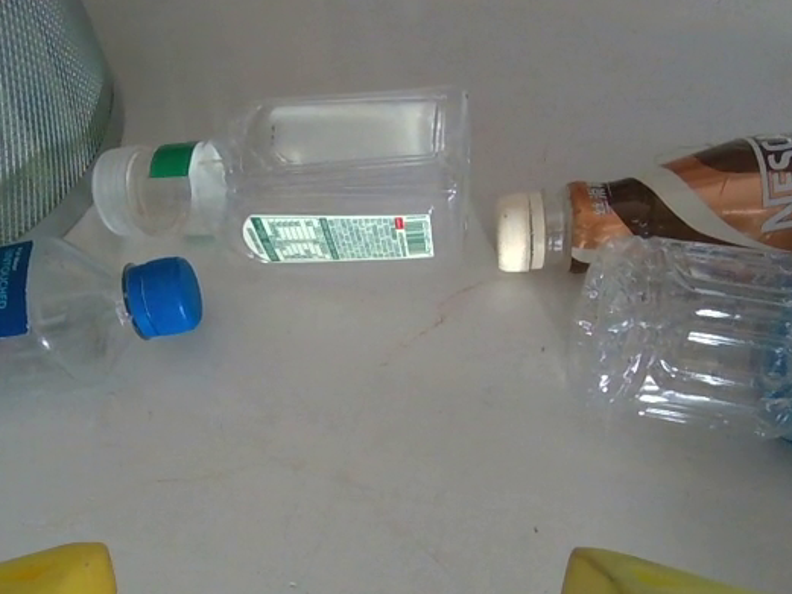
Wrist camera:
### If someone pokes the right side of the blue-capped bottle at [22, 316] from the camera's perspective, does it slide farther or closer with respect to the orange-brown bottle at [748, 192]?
Farther.

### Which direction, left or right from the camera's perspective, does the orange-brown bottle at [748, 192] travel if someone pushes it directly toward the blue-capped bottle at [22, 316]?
Left.

